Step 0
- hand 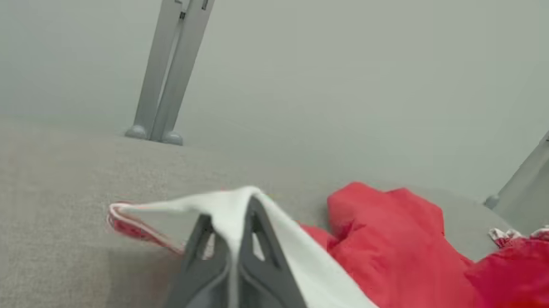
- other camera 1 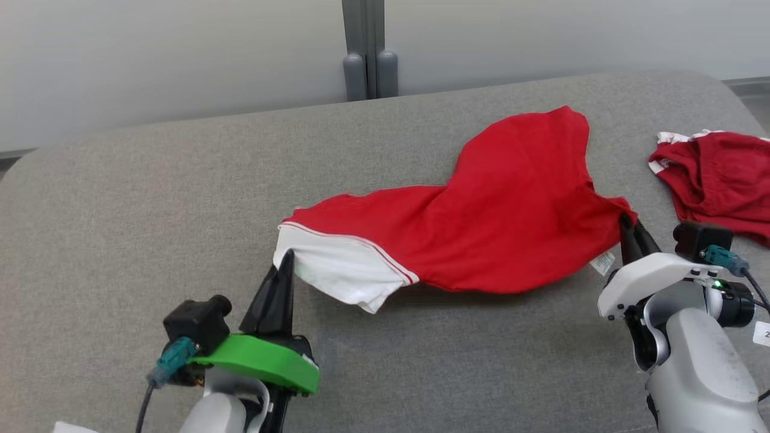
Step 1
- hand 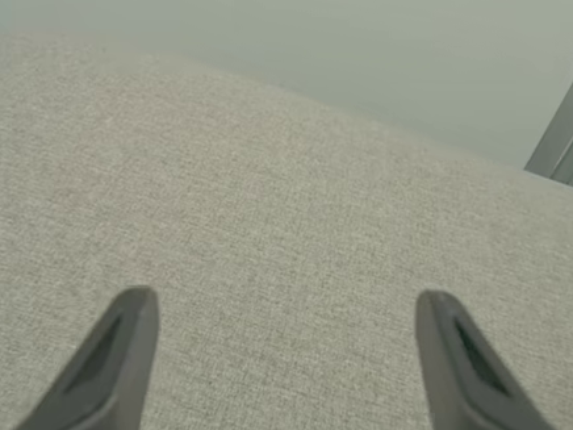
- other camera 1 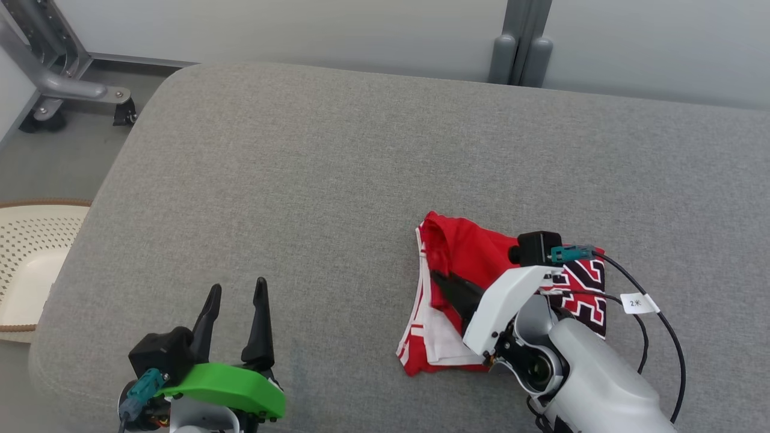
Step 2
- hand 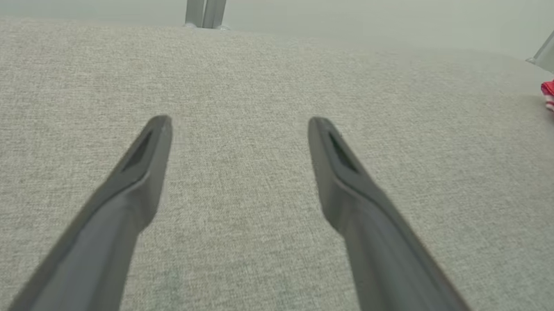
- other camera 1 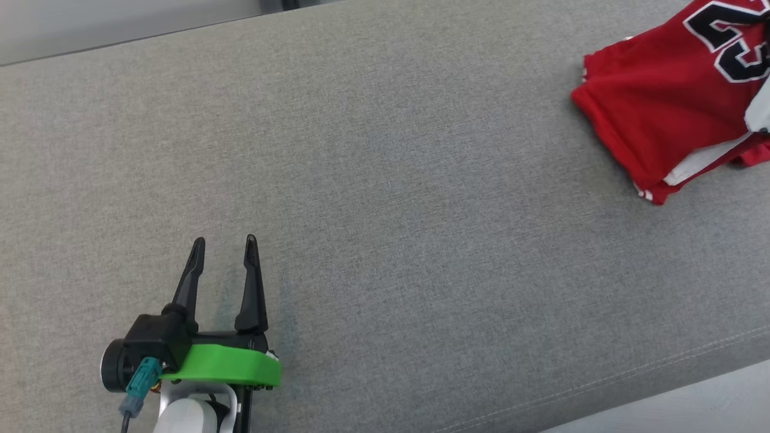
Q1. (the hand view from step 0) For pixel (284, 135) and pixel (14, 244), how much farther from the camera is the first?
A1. ~61cm

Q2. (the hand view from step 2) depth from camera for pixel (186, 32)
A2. ~32cm

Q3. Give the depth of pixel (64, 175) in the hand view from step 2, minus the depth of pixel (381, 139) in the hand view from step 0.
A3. -78cm

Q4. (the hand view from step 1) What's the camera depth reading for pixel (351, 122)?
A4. ~47cm

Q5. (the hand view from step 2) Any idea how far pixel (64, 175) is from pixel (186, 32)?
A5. ~21cm

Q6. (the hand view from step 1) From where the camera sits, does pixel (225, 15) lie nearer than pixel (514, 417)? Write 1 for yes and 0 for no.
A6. 0

